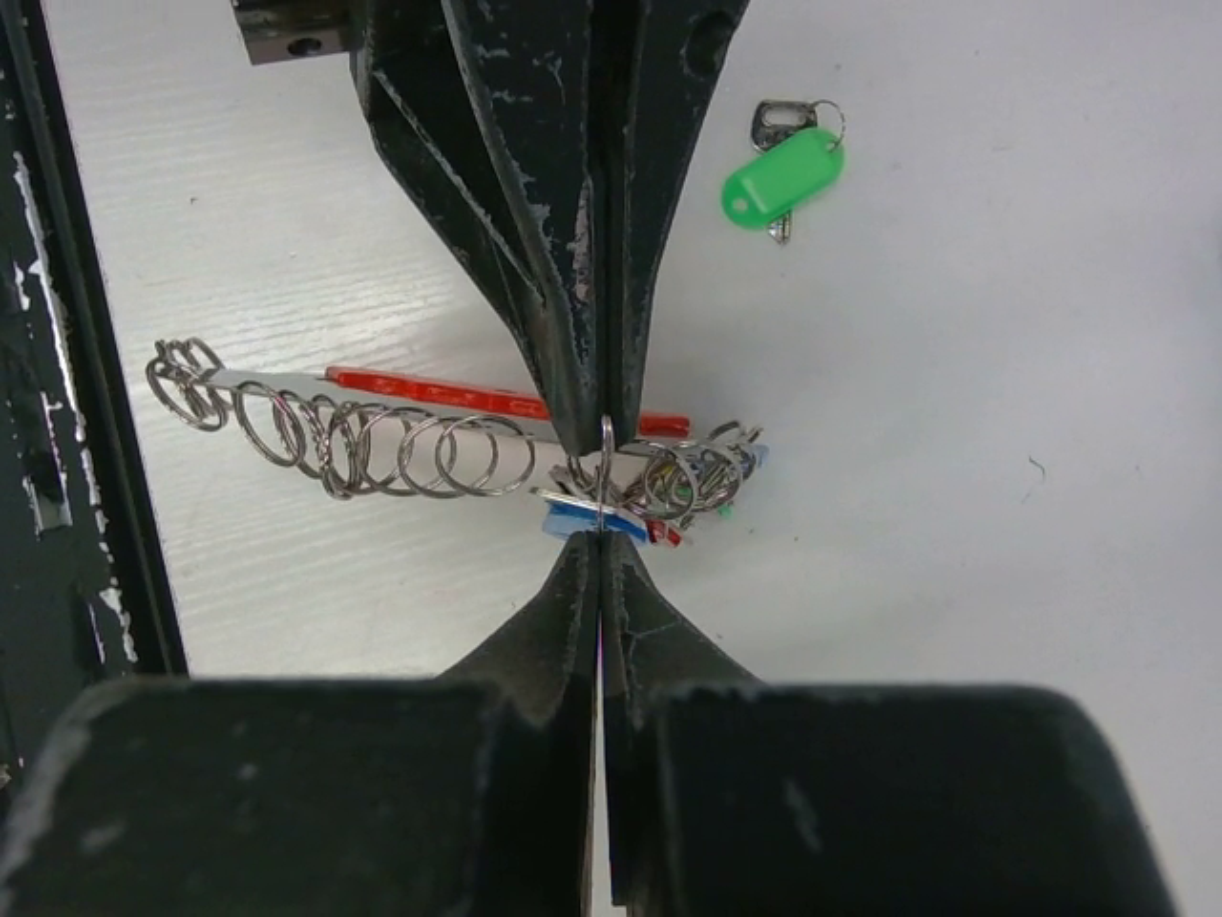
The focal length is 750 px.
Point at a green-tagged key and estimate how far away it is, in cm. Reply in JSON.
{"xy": [799, 167], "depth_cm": 26.2}
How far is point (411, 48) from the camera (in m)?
0.12
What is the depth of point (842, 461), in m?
0.27
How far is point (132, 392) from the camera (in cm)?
24.0
